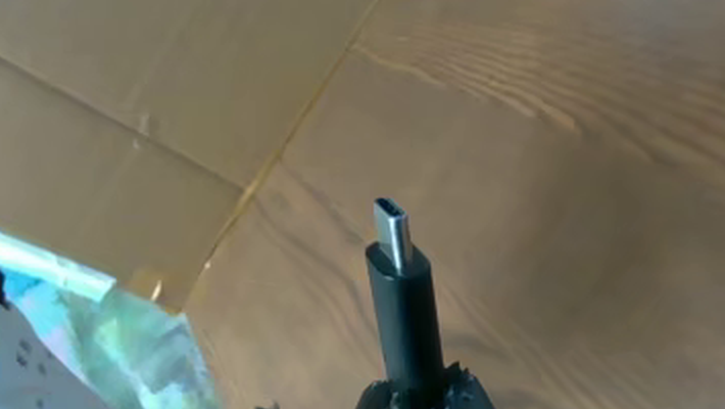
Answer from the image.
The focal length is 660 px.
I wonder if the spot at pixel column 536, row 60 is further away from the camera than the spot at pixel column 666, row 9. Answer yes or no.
yes

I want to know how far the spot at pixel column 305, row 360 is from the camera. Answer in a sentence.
It's roughly 69.9 cm from the lens.

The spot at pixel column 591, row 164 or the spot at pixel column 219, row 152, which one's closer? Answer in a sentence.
The spot at pixel column 591, row 164 is nearer.

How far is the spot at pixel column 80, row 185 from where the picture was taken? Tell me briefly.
Estimated at 93.7 cm.

